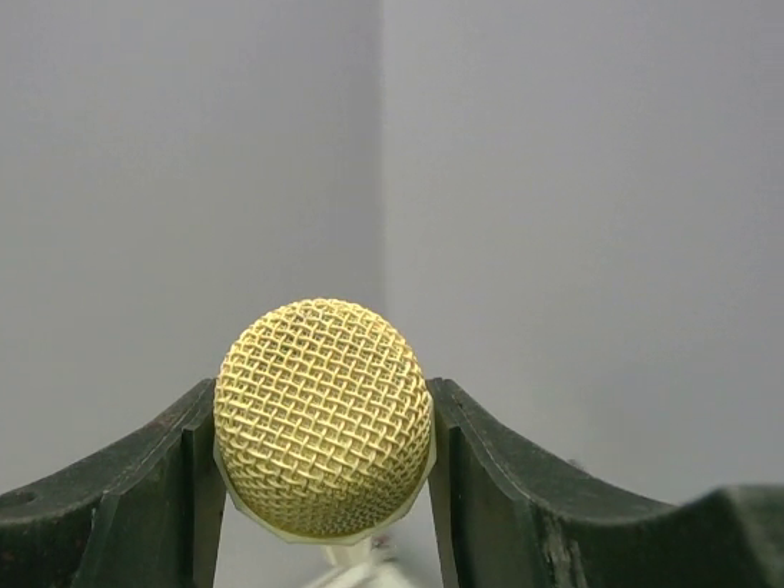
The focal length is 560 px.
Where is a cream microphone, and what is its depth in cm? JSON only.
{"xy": [322, 408], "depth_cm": 11.5}
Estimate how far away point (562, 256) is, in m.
0.445
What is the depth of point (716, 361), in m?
0.373
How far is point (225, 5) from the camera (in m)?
0.448
